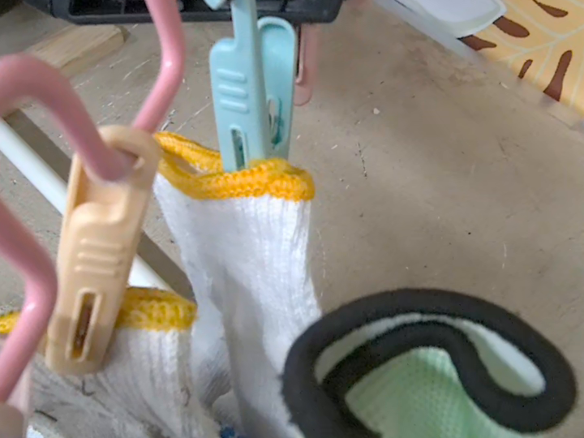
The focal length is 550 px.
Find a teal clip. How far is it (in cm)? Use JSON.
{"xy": [257, 57], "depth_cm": 15.2}
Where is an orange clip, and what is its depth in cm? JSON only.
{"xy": [95, 310], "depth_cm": 13.4}
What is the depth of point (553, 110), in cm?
45.7
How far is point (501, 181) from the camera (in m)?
0.385
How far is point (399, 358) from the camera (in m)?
0.098
